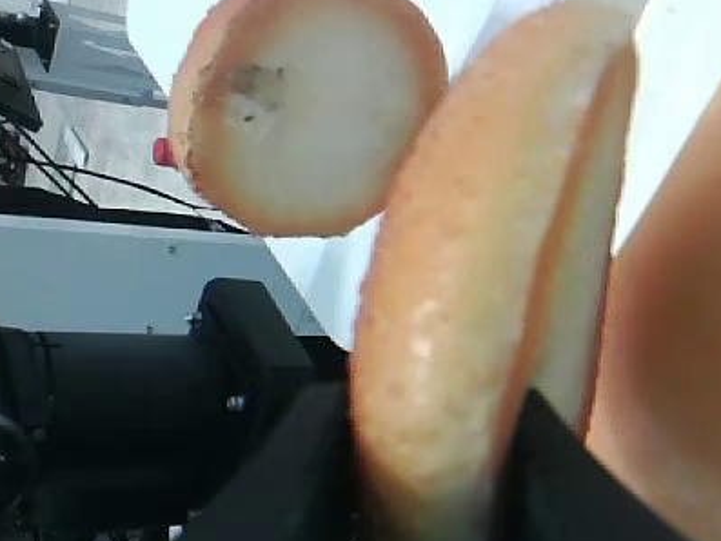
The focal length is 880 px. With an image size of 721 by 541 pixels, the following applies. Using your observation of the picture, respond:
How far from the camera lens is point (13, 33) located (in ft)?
3.915

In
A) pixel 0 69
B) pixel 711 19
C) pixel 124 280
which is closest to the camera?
pixel 711 19

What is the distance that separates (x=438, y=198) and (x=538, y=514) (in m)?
0.036

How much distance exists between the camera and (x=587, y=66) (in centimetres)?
10.6

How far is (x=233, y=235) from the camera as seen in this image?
1.034 m

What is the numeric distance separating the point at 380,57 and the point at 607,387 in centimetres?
15.2

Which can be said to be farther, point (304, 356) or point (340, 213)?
point (304, 356)

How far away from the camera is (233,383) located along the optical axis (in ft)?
1.457

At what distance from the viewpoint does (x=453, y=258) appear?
0.097 meters

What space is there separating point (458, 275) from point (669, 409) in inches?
3.73

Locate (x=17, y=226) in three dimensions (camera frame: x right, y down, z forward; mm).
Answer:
(-336, -44, 904)

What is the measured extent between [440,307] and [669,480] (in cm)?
9.9

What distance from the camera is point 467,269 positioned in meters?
0.096

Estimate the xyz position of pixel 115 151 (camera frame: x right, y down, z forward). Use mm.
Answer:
(-1262, -616, 4701)

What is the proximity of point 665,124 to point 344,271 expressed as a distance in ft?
0.587

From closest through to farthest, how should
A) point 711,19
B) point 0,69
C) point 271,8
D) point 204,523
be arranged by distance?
point 204,523 → point 711,19 → point 271,8 → point 0,69

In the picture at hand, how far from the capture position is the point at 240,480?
0.094 m

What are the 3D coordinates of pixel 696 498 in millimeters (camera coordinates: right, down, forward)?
(64, 44, 167)

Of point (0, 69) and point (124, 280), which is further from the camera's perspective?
point (0, 69)

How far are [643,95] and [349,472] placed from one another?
17.9 cm

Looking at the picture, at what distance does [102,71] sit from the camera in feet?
4.154

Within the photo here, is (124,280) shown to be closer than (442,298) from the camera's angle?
No

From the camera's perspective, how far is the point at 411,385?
0.097 meters
